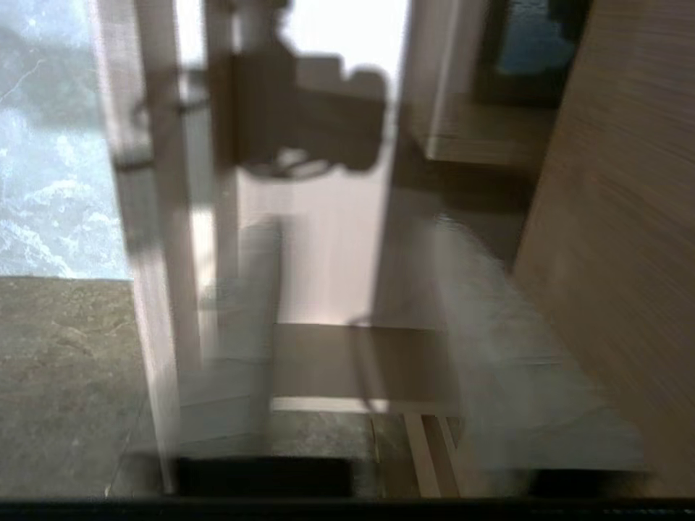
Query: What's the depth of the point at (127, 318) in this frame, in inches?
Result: 29.4
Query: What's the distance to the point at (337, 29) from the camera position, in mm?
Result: 423
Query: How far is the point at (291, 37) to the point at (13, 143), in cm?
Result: 54.9
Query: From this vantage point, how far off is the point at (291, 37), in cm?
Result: 42.1
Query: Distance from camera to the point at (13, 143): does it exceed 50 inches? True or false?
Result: false
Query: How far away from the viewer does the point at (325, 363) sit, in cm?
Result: 53.0
